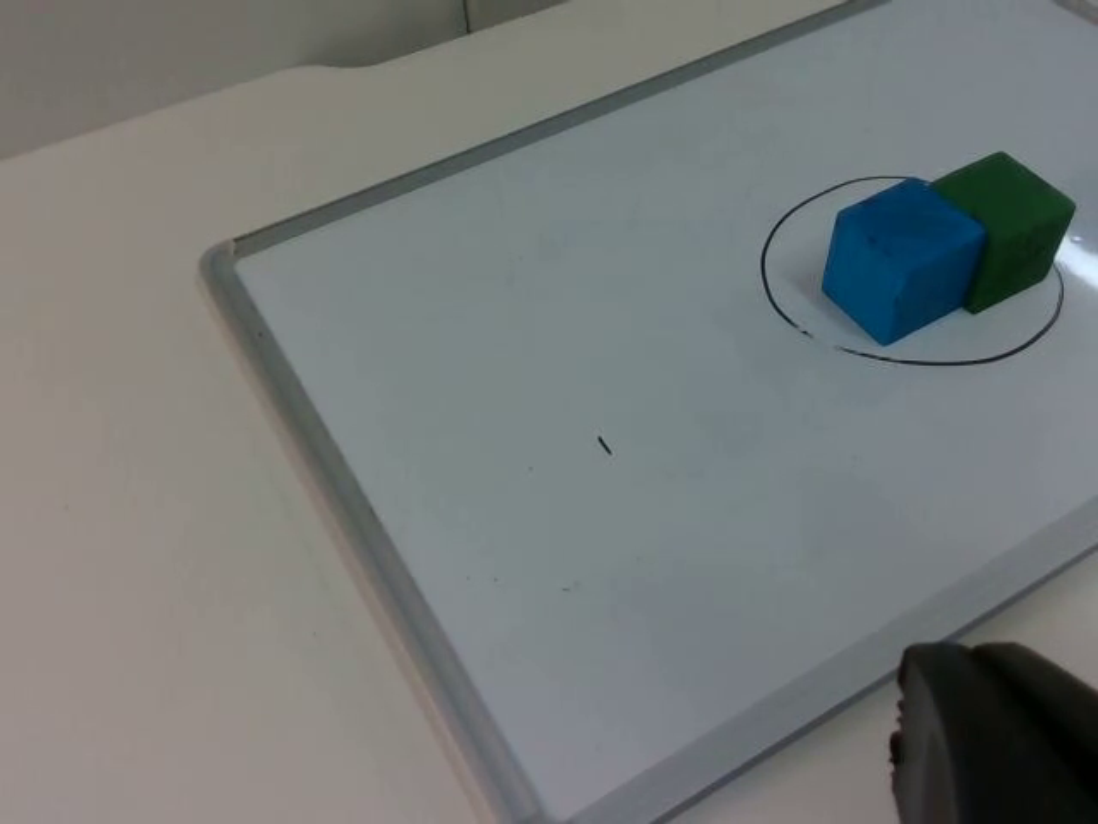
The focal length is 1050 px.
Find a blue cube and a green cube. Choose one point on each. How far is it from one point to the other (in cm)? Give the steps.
Blue cube: at (904, 248), depth ≈ 48.2 cm
Green cube: at (1023, 213), depth ≈ 49.3 cm
Difference in the image plane ≈ 6.1 cm
Depth difference = 49.3 - 48.2 = 1.1 cm
Straight-line distance = √(difference in the image plane² + depth difference²) = √(6.1² + 1.1²) = 6.2 cm
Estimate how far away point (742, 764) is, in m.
0.386
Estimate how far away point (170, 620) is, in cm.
44.0
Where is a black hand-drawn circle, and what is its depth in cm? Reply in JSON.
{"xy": [772, 301], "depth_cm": 53.8}
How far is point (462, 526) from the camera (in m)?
0.461
